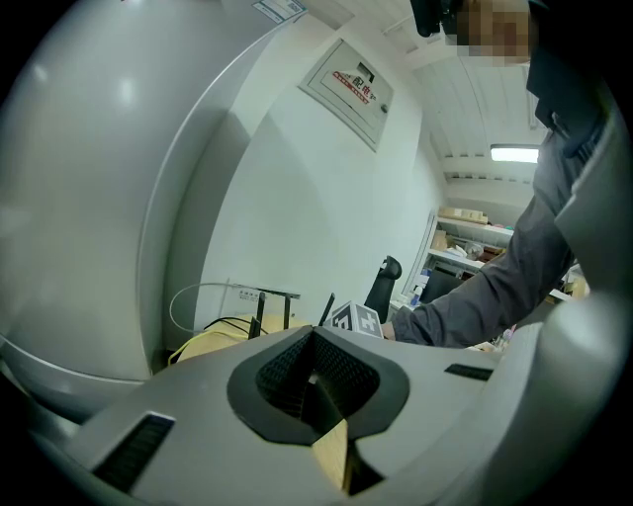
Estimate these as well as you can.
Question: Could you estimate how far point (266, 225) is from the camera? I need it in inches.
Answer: roughly 20.5 inches

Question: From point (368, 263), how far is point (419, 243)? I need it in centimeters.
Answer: roughly 141.4 centimeters

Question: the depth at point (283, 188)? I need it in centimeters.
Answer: roughly 51.6 centimeters

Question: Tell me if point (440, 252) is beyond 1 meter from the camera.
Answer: yes

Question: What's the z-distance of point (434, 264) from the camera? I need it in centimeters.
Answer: roughly 202.8 centimeters

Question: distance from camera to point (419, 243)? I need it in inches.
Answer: roughly 69.2 inches

